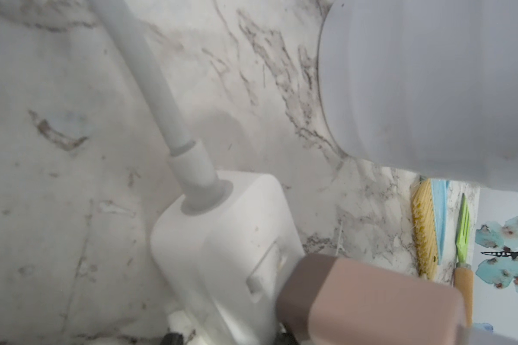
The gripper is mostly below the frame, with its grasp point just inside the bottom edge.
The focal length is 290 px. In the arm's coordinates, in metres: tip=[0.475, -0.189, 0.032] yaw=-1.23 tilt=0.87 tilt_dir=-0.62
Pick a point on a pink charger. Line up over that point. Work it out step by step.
Pink charger: at (371, 320)
Where the gripper would land: (223, 344)
Offset right in the picture ≈ 0.014 m
Offset up in the picture ≈ 0.017 m
Picture right, in the arm's axes = (cos(yaw), sin(yaw)) = (cos(-1.23), sin(-1.23)) = (0.334, -0.942)
Picture up, in the arm's axes = (-sin(yaw), cos(yaw)) = (0.942, 0.334)
Move = offset right × picture right + offset up × picture up = 0.014 × (0.334, -0.942) + 0.017 × (0.942, 0.334) = (0.021, -0.008) m
New position = tip + move = (0.475, -0.189) + (0.021, -0.008) = (0.496, -0.197) m
Distance to move = √(0.021² + (-0.008)²) = 0.022 m
Already lined up (within 0.02 m)? 0.022 ≥ 0.02, so no
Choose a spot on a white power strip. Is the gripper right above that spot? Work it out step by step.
White power strip: at (222, 257)
Where the gripper would land: (223, 344)
Offset right in the picture ≈ -0.013 m
Offset up in the picture ≈ 0.032 m
Picture right, in the arm's axes = (cos(yaw), sin(yaw)) = (cos(-1.23), sin(-1.23)) = (0.334, -0.942)
Picture up, in the arm's axes = (-sin(yaw), cos(yaw)) = (0.942, 0.334)
Move = offset right × picture right + offset up × picture up = -0.013 × (0.334, -0.942) + 0.032 × (0.942, 0.334) = (0.026, 0.023) m
New position = tip + move = (0.475, -0.189) + (0.026, 0.023) = (0.501, -0.166) m
Distance to move = √(0.026² + 0.023²) = 0.035 m
Lined up (within 0.02 m)? 0.035 ≥ 0.02, so no
